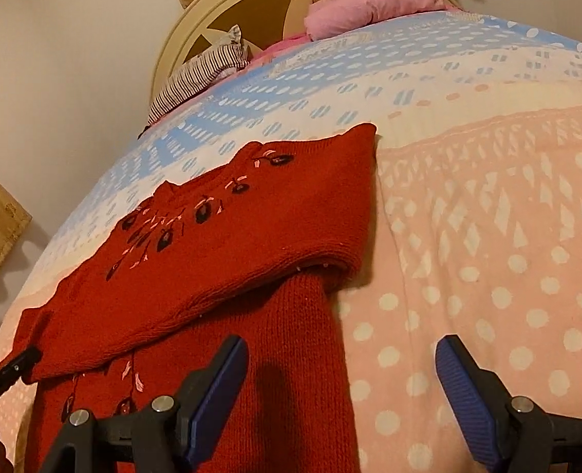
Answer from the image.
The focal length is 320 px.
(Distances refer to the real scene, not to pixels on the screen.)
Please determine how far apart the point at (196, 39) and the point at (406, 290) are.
Looks like 1.949 m.
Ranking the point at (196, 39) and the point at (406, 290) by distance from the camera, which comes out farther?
The more distant is the point at (196, 39).
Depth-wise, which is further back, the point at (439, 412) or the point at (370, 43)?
It's the point at (370, 43).
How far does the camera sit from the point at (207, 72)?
The point at (207, 72) sits about 1.423 m away.
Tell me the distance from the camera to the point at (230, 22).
It's about 1.461 m away.
